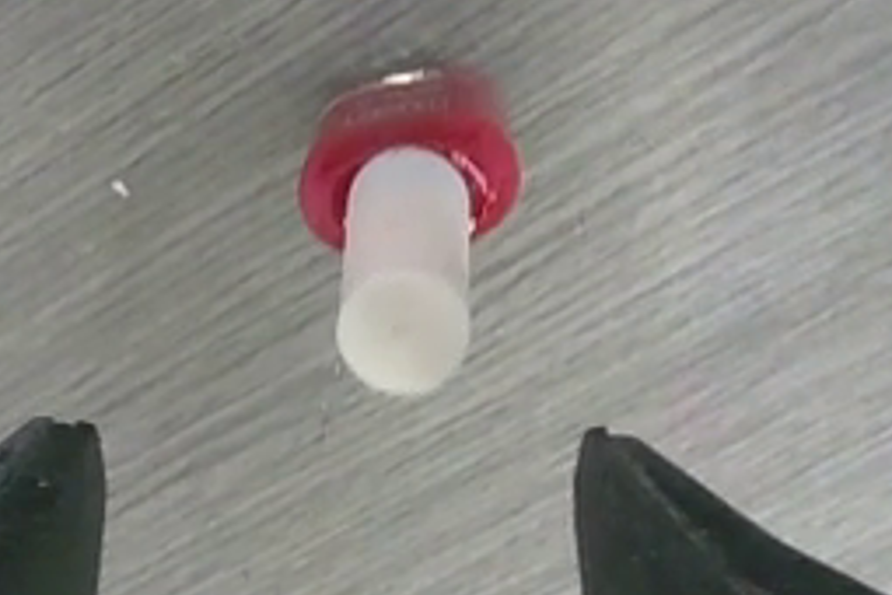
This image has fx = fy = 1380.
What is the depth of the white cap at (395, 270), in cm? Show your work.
True span ≈ 1.4 cm
Edge pixels: (342, 269), (468, 273)
Span in pixels = √((468 − 342)² + (273 − 269)²) = 126 px
Distance = focal length × true span / span in pixels = 1380 × 1.4 / 126 = 15.3 cm
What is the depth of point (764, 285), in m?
0.236
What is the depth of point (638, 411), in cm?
24.7
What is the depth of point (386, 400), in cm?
24.8
